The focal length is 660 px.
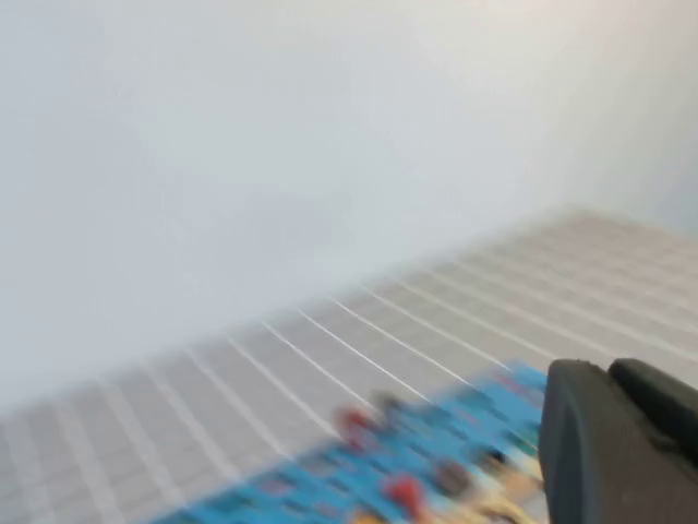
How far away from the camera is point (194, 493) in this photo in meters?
0.520

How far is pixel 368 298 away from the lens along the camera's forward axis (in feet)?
2.674

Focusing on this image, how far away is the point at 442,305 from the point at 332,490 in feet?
1.110

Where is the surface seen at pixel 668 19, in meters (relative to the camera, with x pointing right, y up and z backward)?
(0.468, 0.368, -0.987)

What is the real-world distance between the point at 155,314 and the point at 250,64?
27.2cm

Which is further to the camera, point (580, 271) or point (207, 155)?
point (580, 271)

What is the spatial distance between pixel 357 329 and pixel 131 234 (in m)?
0.258

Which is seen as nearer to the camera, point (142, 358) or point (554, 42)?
point (142, 358)

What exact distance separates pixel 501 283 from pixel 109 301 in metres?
0.452

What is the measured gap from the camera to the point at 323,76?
0.712 m

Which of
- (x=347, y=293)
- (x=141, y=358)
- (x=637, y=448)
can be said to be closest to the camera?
(x=637, y=448)

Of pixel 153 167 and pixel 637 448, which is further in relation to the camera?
pixel 153 167

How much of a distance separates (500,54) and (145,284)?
0.513 meters

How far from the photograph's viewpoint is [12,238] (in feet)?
1.953

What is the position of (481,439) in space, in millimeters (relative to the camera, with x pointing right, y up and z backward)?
(103, -135, -527)

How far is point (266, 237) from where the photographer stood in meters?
0.733

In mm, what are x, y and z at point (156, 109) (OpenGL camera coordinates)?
(-183, 149, -627)

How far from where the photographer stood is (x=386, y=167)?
2.609 feet

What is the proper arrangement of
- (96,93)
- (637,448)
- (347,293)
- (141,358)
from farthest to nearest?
1. (347,293)
2. (141,358)
3. (96,93)
4. (637,448)

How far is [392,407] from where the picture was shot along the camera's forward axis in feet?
1.919

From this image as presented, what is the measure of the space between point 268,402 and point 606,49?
69.0cm

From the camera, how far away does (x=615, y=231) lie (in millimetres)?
929

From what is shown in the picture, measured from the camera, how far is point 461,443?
525 millimetres
